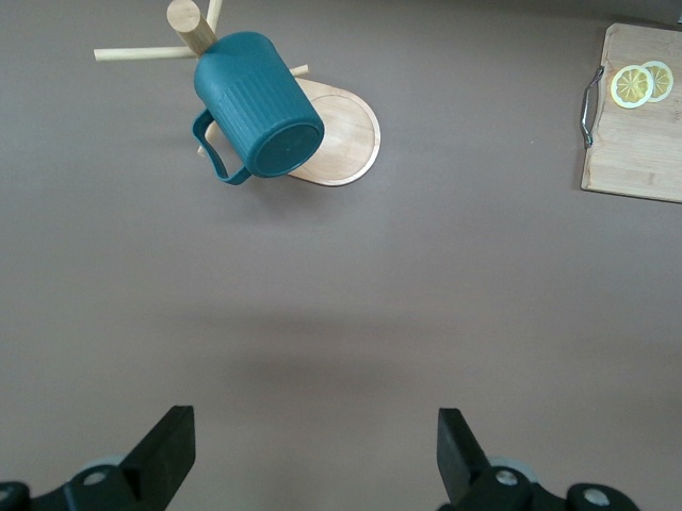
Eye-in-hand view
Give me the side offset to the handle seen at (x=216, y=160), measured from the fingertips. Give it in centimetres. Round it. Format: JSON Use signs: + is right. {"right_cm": -11}
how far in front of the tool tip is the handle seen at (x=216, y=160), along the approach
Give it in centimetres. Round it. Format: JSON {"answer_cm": 23}
